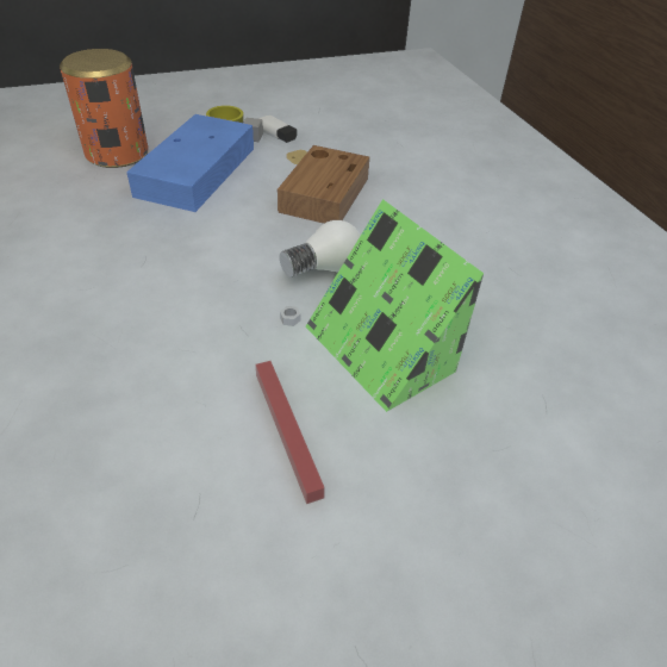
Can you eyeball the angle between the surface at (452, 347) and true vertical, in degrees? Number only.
0

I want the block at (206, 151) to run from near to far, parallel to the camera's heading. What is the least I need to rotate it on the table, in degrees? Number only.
16

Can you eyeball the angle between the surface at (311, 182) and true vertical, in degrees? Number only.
90

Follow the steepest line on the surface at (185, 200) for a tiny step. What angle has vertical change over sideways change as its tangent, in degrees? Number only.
90

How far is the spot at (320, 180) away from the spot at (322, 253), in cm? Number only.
13

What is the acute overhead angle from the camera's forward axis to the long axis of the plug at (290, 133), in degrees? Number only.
46

